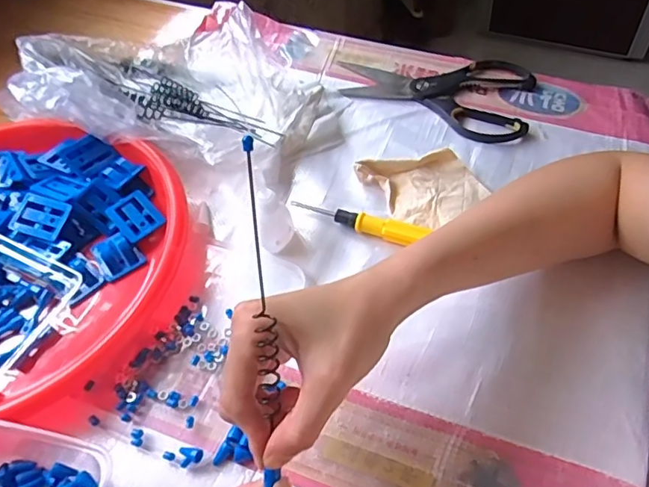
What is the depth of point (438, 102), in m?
0.59
